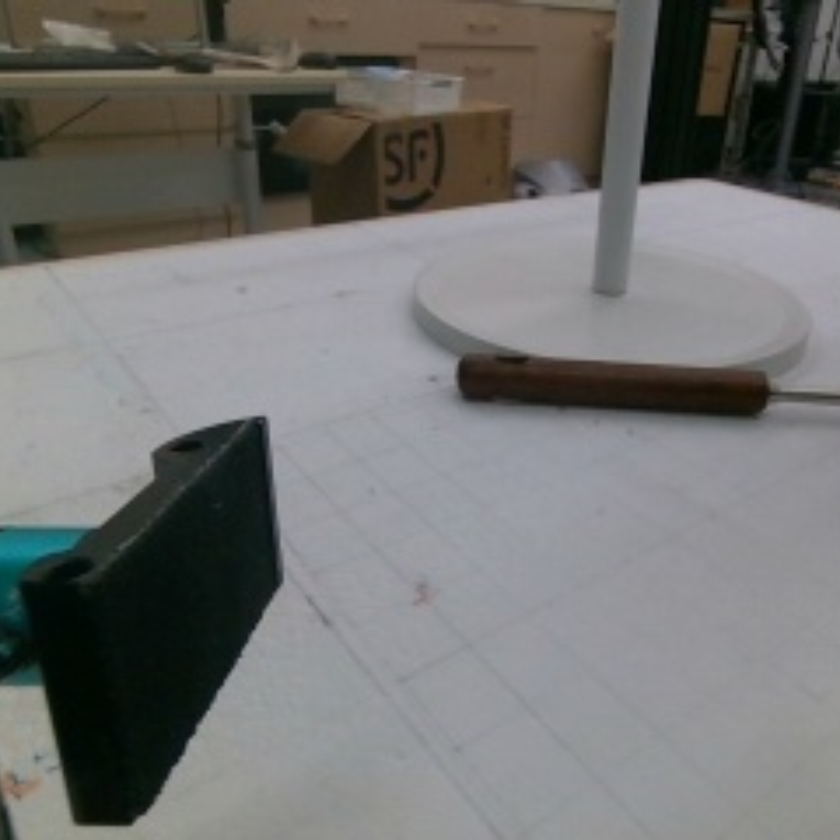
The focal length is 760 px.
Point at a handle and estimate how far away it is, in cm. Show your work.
Location: (498, 376)
Edge pixels: (459, 376), (766, 394)
Size in the image = √((766 − 459)² + (394 − 376)²) = 308 px
Physical size ≈ 12.2 cm
Distance = focal length × physical size / size in the image = 760 × 12.2 / 308 = 30.1 cm
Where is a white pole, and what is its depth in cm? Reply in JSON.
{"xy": [631, 78], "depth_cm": 35.6}
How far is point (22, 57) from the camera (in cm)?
136.5
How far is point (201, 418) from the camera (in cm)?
28.0
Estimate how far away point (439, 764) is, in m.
0.15
